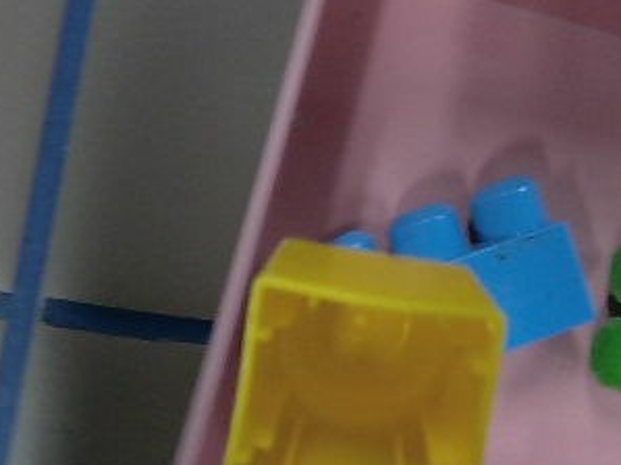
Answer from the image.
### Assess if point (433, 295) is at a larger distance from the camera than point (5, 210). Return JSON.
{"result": false}

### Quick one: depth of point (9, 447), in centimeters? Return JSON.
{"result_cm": 36.1}

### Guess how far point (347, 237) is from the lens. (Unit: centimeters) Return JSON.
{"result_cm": 36.3}

